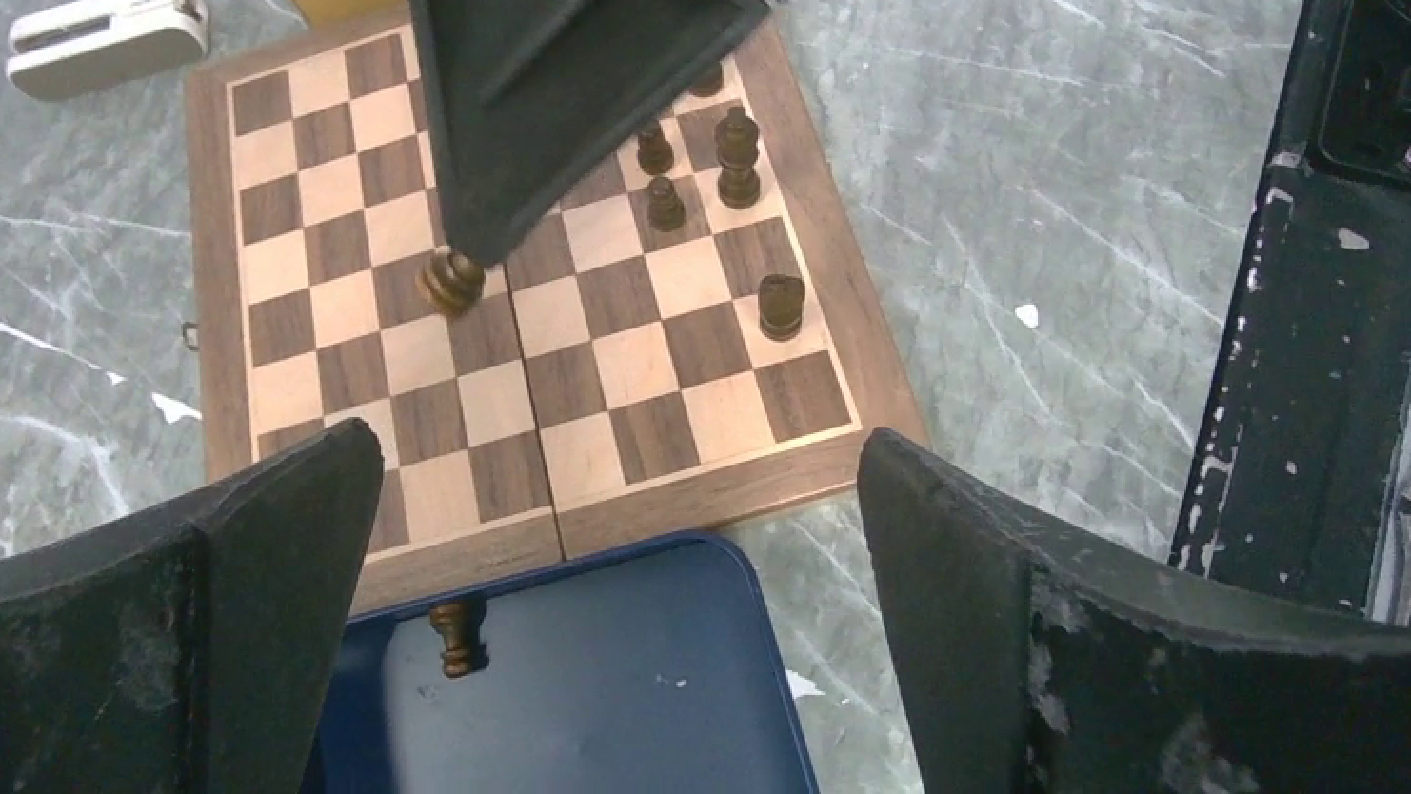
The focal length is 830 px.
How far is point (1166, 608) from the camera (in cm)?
7.0
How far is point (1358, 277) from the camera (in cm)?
32.4
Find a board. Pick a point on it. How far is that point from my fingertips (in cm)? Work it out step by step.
Where the fingertips would meet: pixel (615, 439), depth ≈ 14.9 cm
Board: pixel (593, 414), depth ≈ 32.7 cm
Forward = object depth - fingertip depth = 32.7 - 14.9 = 17.8 cm
Right of the fingertips ≈ -1.6 cm
Down from the fingertips ≈ 1.1 cm
Straight-line distance = √(forward² + right² + down²) = √(17.8² + (-1.6)² + 1.1²) = 17.9 cm
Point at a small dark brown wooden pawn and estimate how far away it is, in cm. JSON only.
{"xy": [659, 155], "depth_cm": 35.5}
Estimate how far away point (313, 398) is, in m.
0.347
